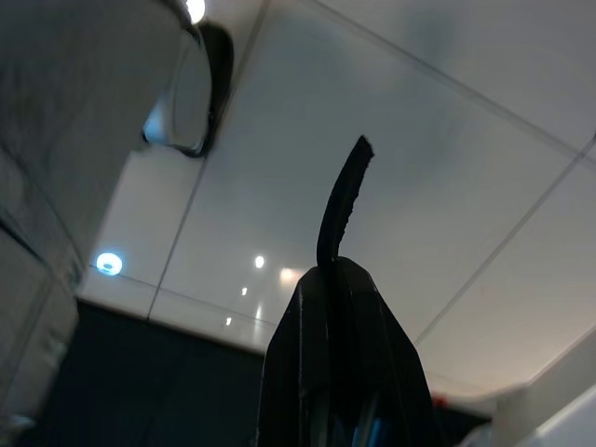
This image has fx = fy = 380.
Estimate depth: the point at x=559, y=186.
Around 25.5 inches
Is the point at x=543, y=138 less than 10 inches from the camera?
No
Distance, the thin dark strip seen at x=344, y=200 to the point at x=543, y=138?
Around 25.8 inches
